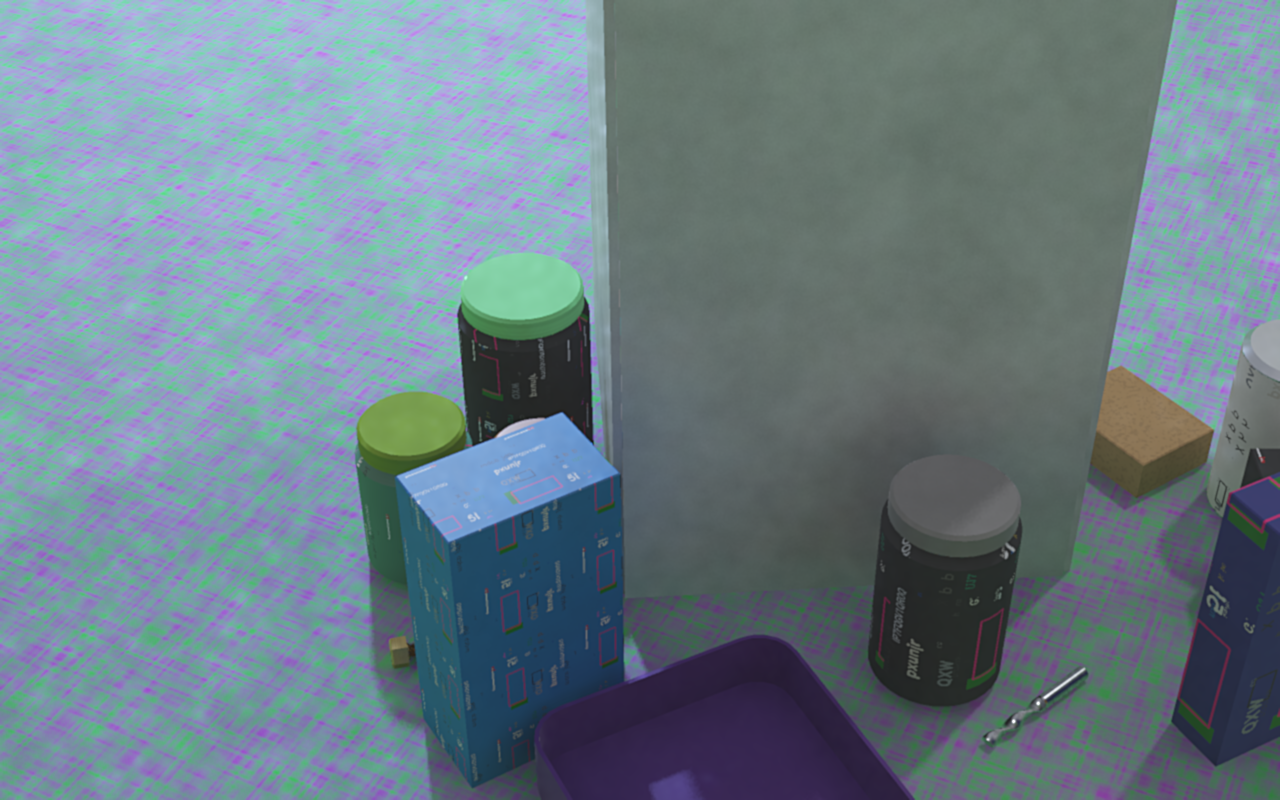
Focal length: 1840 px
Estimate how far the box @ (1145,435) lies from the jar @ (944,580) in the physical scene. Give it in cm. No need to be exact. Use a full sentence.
The distance separating the jar @ (944,580) and the box @ (1145,435) is roughly 27 centimeters.
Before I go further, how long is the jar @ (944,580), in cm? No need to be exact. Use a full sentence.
Based on the photo, the length of the jar @ (944,580) is estimated at 14 centimeters.
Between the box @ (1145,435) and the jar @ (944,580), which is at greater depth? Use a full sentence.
Between the box @ (1145,435) and the jar @ (944,580), the greater distance from the camera belongs to the box.
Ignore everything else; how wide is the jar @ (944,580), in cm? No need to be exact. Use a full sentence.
The true width of the jar @ (944,580) is 7 centimeters.
